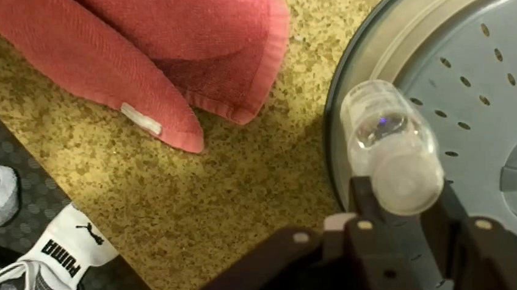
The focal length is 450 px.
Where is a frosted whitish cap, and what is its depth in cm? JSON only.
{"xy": [409, 184], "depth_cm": 15.2}
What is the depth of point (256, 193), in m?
0.342
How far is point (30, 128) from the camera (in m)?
0.326
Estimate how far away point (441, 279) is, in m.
0.269
